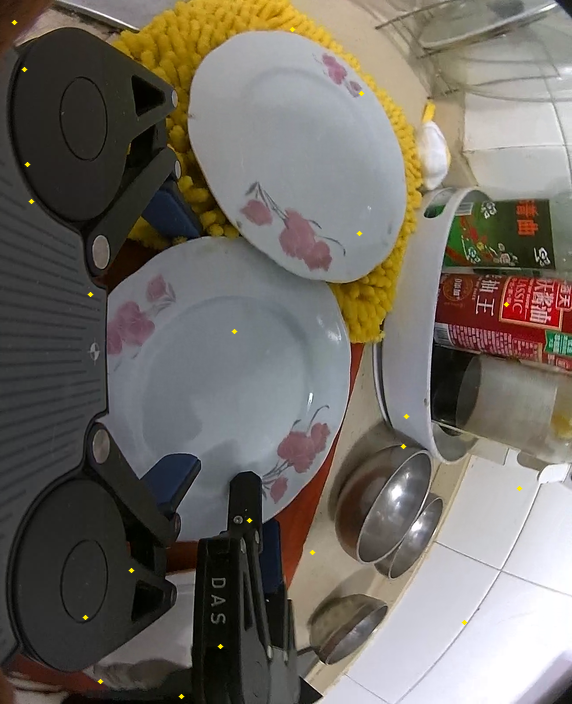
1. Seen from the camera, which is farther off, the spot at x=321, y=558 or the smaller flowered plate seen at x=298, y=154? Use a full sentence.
Of the spot at x=321, y=558 and the smaller flowered plate seen at x=298, y=154, the one sitting further away is the spot at x=321, y=558.
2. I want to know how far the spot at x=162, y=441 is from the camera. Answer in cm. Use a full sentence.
The z-distance from the camera to the spot at x=162, y=441 is 15.7 cm.
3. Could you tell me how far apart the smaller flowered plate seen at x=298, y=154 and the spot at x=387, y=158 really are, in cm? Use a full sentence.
The real-world distance between the smaller flowered plate seen at x=298, y=154 and the spot at x=387, y=158 is approximately 8.5 cm.
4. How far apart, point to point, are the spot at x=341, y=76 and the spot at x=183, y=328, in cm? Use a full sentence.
From the spot at x=341, y=76 to the spot at x=183, y=328 it is 20.6 cm.
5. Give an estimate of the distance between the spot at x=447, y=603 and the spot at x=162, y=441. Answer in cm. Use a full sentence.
The Euclidean distance from the spot at x=447, y=603 to the spot at x=162, y=441 measures 49.1 cm.
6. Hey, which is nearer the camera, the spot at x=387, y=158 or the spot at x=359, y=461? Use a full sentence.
Between the spot at x=387, y=158 and the spot at x=359, y=461, the one closer to the camera is the spot at x=387, y=158.
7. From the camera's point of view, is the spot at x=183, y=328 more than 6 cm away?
Yep
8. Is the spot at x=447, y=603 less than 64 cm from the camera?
Yep
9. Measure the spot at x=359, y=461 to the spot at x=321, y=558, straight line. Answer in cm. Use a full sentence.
The distance separating the spot at x=359, y=461 and the spot at x=321, y=558 is roughly 11.4 cm.
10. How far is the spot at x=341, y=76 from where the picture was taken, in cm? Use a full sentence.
Along the camera's viewing axis, the spot at x=341, y=76 is 16.7 cm out.
